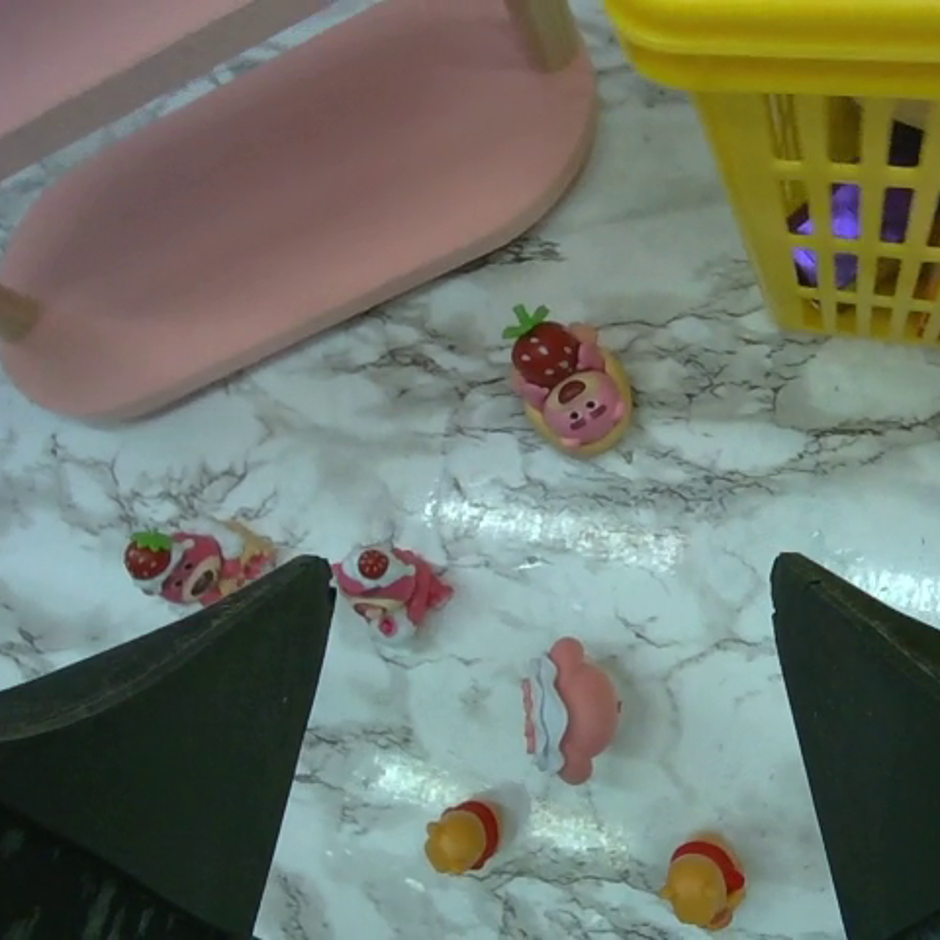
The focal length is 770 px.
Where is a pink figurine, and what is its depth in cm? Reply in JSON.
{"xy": [392, 586], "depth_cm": 35.1}
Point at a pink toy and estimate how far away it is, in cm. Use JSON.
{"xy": [570, 704], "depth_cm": 31.0}
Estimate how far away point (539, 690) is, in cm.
31.5
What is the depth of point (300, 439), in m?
0.434
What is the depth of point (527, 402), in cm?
37.7
